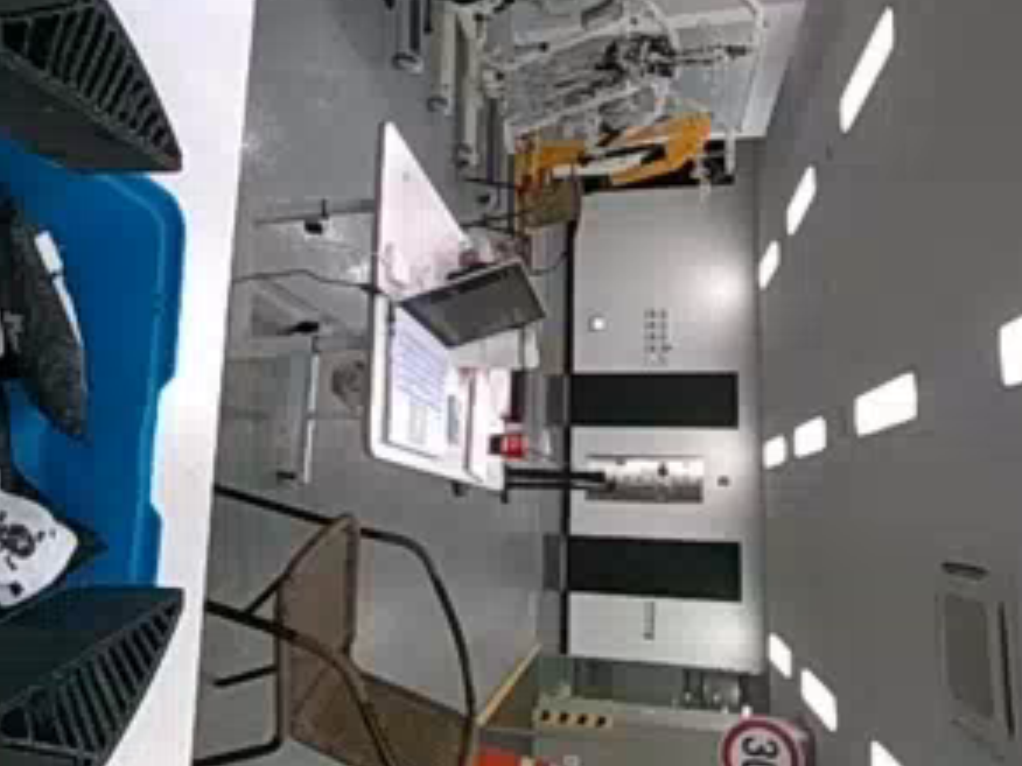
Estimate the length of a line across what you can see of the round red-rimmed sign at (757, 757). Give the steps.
Actual size ≈ 44.2 cm
Endpoints: (722, 757), (803, 757)
Apparent size = 803 - 722 = 81 px
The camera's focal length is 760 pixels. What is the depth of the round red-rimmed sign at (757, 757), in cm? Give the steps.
Distance = focal length · actual size / apparent size = 760 · 44.2 / 81 = 414.7 cm
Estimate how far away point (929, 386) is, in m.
4.339
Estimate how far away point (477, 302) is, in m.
1.423
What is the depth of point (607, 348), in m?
8.957
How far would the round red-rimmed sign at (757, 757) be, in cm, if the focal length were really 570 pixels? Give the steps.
Distance = focal length · actual size / apparent size = 570 · 44.2 / 81 = 311.0 cm
